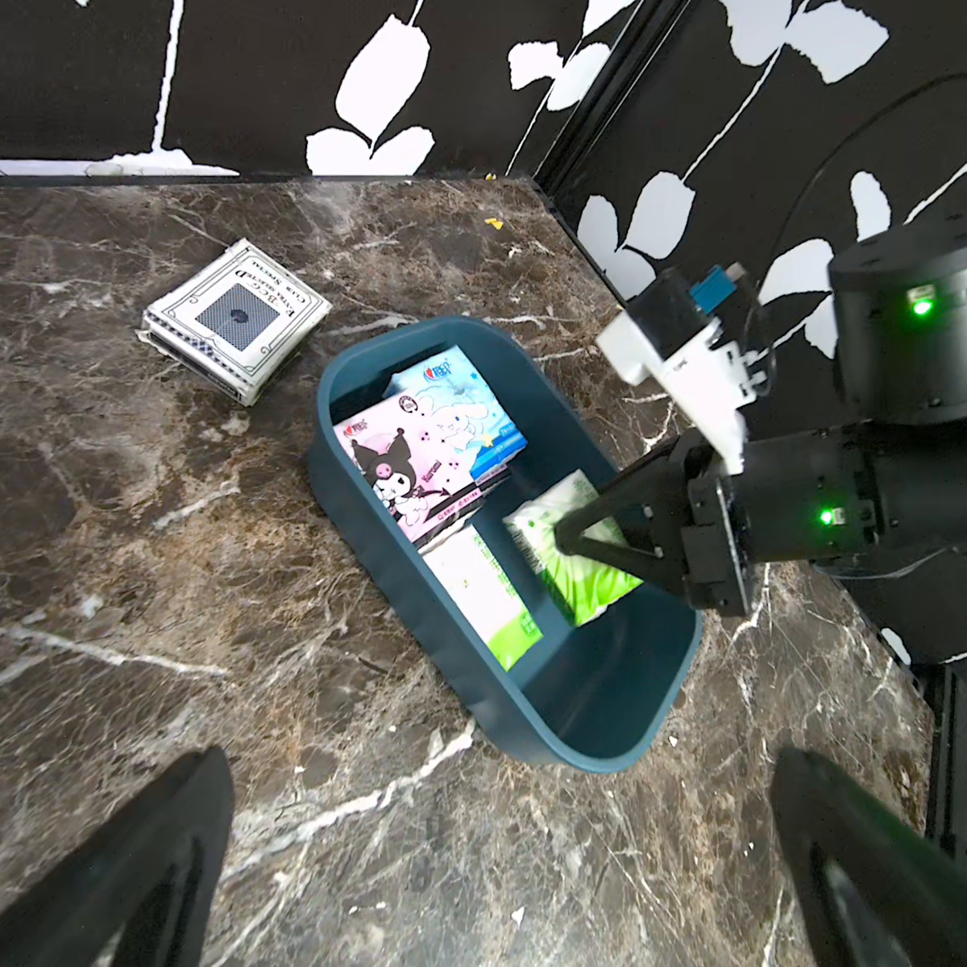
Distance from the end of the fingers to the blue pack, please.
24.9 centimetres
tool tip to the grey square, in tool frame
Left 15.9 centimetres, up 1.9 centimetres, forward 25.7 centimetres
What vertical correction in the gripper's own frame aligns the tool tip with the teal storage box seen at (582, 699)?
Down 18.3 centimetres
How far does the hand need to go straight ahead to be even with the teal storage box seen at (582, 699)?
17.7 centimetres
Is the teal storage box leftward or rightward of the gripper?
Right
